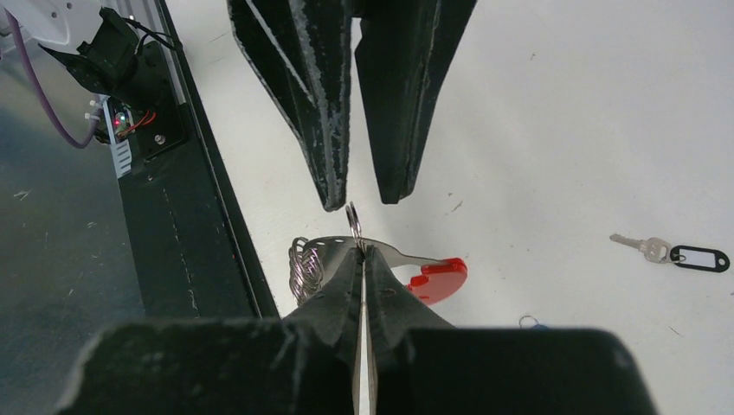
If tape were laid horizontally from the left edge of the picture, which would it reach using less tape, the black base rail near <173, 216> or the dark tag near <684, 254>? the black base rail
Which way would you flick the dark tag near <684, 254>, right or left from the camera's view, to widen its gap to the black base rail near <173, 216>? right
